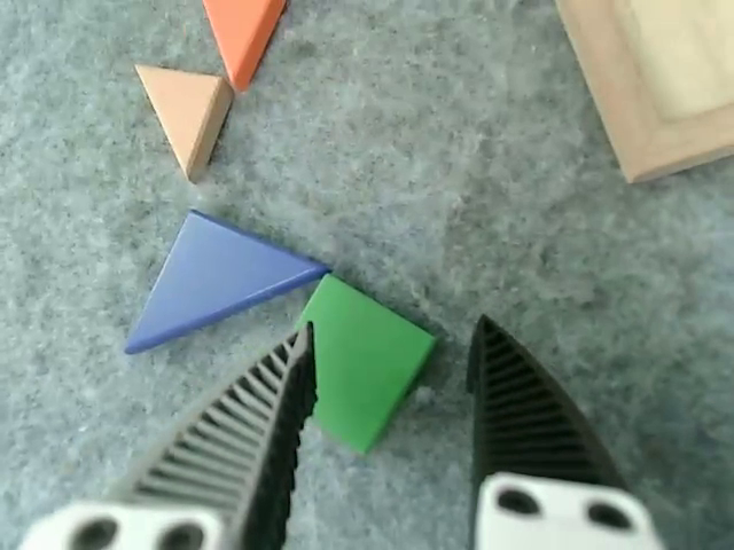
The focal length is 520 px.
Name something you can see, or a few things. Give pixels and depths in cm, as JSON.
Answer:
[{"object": "green square", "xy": [360, 360], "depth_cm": 13.1}, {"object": "violet-blue triangle", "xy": [217, 276], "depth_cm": 14.7}]

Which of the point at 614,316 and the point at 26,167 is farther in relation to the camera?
the point at 26,167

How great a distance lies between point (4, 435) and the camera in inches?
6.51

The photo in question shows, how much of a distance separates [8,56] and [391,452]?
19.5 centimetres

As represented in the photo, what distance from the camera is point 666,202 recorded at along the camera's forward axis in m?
0.127

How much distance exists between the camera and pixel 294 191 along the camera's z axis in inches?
6.03

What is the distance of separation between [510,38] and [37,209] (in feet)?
0.527

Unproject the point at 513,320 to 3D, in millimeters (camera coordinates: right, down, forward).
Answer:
(38, 11, 133)

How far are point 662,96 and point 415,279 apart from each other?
0.076 meters

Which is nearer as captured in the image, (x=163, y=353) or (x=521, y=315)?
(x=521, y=315)

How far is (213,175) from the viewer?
0.528 feet

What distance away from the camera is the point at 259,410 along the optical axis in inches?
3.84

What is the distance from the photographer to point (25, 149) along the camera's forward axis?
0.595 feet

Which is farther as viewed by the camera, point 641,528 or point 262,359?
point 262,359

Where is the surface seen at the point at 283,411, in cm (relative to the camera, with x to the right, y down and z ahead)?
(-1.6, 2.5, 9.7)

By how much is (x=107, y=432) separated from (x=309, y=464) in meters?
0.065

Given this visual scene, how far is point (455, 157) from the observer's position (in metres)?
0.143

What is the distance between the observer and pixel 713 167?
12.6cm
